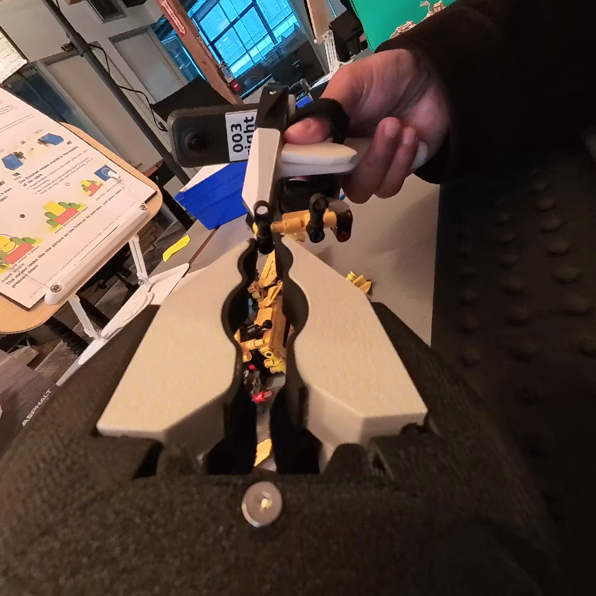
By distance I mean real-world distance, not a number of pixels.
Operator: Can you measure pixel [475, 575] to pixel [171, 8]?
Robot: 508.1 cm
Operator: What is the range offset of pixel [275, 321] behind pixel [471, 295]?
Robot: 7.4 cm
Operator: Which of these two is further from the camera: pixel [487, 390], pixel [171, 8]?
Robot: Pixel [171, 8]
